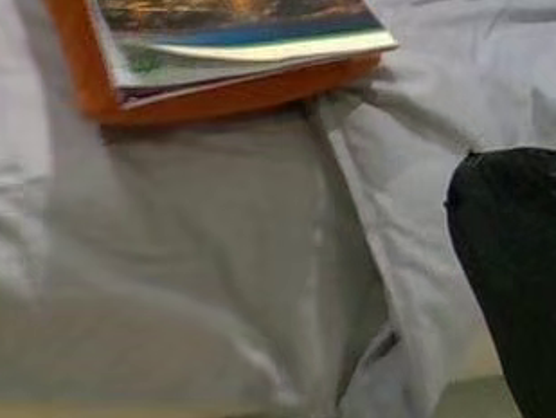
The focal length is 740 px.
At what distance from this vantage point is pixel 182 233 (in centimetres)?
55.1

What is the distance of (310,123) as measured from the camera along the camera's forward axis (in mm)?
583

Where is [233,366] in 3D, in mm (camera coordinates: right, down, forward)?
(-39, 128, 615)

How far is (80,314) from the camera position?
0.537 m

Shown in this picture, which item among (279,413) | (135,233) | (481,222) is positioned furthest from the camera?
(279,413)

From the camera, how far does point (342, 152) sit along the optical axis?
57.0cm

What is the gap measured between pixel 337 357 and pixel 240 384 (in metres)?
0.084

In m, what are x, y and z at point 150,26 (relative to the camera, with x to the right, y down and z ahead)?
(-0.086, -0.124, 0.477)

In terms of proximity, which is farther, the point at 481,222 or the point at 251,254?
the point at 251,254

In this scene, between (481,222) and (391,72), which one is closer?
(481,222)

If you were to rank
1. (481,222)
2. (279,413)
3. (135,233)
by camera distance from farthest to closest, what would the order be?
(279,413)
(135,233)
(481,222)

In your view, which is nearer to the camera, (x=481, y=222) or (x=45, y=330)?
(x=481, y=222)

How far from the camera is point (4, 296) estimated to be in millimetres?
507

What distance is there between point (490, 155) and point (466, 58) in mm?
560

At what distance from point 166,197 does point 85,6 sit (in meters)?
0.156

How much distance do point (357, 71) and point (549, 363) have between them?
48.6 centimetres

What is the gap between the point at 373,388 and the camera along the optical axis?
63.4cm

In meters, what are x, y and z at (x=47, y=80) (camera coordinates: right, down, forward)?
(-0.191, -0.106, 0.576)

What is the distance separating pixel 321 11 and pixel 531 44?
25.4 cm

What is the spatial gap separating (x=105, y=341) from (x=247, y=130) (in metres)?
0.196

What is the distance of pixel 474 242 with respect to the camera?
10.1 centimetres

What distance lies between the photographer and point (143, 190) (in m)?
0.532

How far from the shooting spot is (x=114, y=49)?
1.493 feet
